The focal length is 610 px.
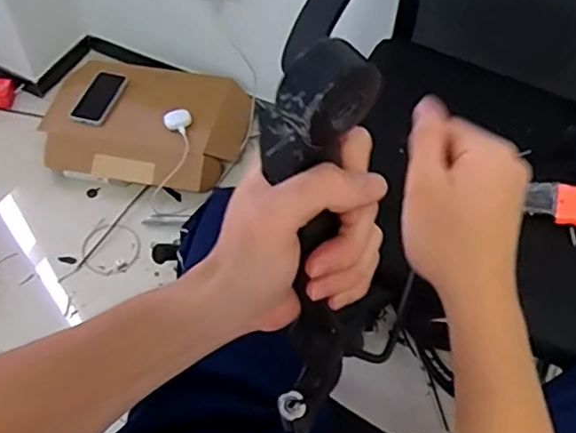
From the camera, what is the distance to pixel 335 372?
0.342 meters

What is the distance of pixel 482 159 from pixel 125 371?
234mm

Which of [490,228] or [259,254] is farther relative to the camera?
[490,228]

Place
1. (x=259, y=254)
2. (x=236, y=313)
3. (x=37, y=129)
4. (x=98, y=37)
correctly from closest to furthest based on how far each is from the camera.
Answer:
1. (x=259, y=254)
2. (x=236, y=313)
3. (x=37, y=129)
4. (x=98, y=37)

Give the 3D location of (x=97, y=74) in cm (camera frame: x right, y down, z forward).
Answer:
(-44.6, -33.2, 141.7)

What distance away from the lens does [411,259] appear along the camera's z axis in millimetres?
353

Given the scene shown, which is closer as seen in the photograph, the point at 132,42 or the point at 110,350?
the point at 110,350

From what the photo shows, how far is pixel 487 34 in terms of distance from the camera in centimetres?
100.6

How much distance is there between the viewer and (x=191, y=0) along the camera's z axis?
58.36 inches

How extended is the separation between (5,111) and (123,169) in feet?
1.246

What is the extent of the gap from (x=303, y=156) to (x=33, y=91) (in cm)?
137.6

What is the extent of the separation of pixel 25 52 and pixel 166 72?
0.437 m

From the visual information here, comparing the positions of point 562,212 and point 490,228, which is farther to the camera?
point 562,212

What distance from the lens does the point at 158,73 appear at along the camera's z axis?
1.456 metres

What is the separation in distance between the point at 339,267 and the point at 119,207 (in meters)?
1.125

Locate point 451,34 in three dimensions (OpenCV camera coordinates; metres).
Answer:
(0.273, -0.304, 1.020)

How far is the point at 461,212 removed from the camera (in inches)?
13.19

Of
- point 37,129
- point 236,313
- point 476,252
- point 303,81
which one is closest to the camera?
point 303,81

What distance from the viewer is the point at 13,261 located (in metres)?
1.218

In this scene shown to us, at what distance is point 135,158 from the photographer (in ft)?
4.340

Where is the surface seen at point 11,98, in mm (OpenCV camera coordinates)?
(-666, -284, 1458)

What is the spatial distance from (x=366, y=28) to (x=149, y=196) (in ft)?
1.903

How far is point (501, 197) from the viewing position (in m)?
0.341
